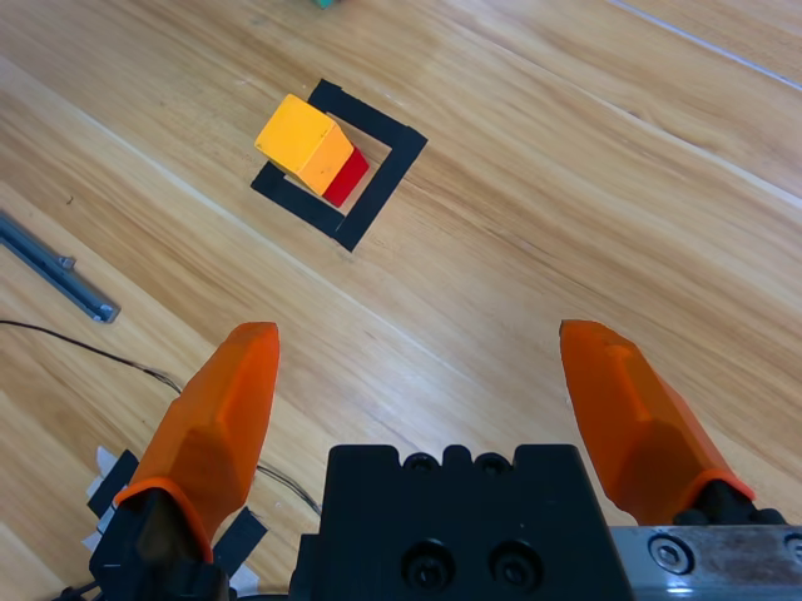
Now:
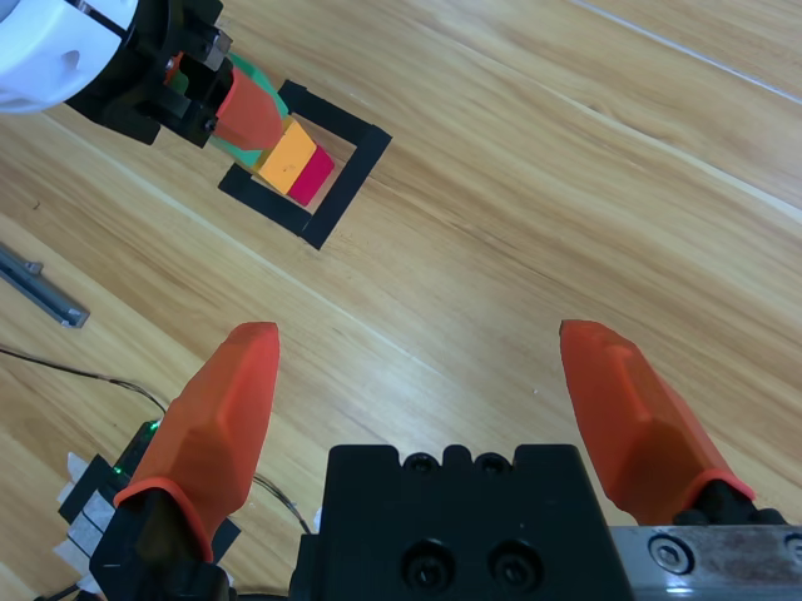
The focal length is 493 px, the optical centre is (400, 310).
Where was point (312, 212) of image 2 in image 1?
[345, 213]
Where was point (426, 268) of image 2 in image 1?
[460, 273]
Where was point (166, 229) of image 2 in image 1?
[197, 227]
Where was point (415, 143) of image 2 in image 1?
[451, 146]
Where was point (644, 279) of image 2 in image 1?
[682, 290]
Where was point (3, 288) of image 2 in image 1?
[36, 282]
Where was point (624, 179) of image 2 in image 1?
[664, 188]
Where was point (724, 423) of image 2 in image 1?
[762, 439]
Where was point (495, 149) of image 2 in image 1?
[532, 154]
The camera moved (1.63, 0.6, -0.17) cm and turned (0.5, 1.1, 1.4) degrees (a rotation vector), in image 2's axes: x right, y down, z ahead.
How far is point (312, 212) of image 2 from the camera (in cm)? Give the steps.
Same point in image 1: (345, 213)
Lens distortion: small
Without the rotation = (345, 213) rotated by (-0.5, -1.1, -1.4) degrees = (333, 219)
Parallax in x = 333 − 312 = 21 px
Pixels from centre = 333 − 400 = -67 px
Depth = (focal length × move right − pixels from centre × move ahead) ÷ parallax = (493 × 1.63 − (-67) × (-0.17)) ÷ 21 = (803.59 − 11.39) ÷ 21 = 792.2 ÷ 21 = 37.7 cm
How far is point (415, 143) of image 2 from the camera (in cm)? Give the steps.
Same point in image 1: (451, 146)
Lens distortion: small
Without the rotation = (451, 146) rotated by (-0.5, -1.1, -1.4) degrees = (437, 150)
Parallax in x = 437 − 415 = 22 px
Pixels from centre = 437 − 400 = 37 px
Depth = (focal length × move right − pixels from centre × move ahead) ÷ parallax = (493 × 1.63 − 37 × (-0.17)) ÷ 22 = (803.59 − (-6.29)) ÷ 22 = 809.88 ÷ 22 = 36.8 cm
